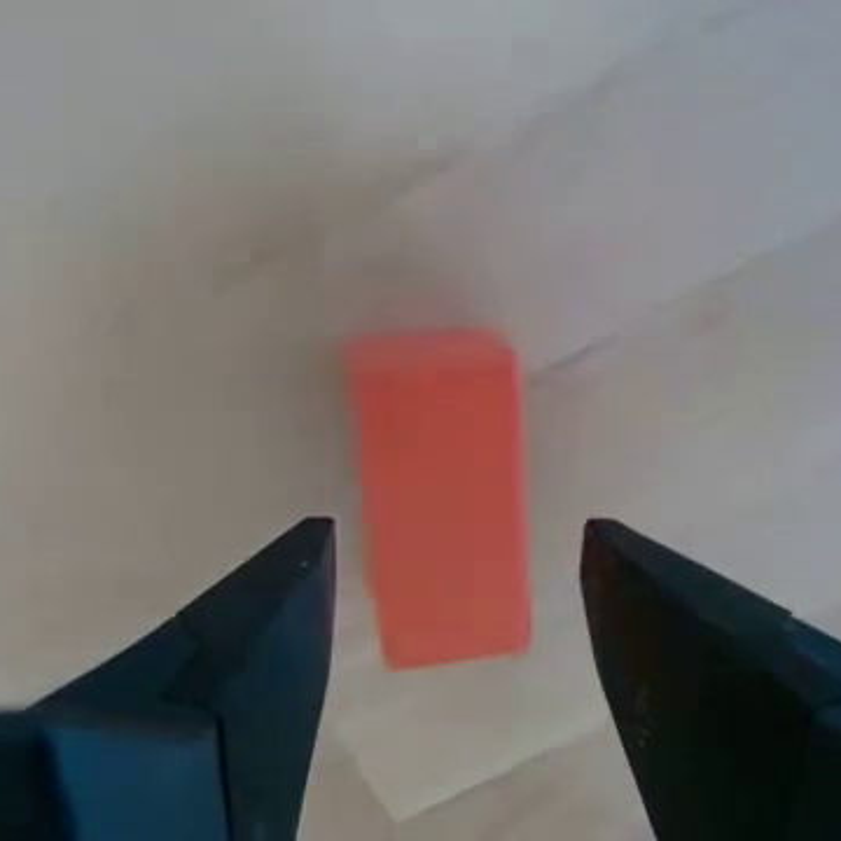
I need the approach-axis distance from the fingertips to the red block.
1.0 in.
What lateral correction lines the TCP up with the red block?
0.1 in to the left.
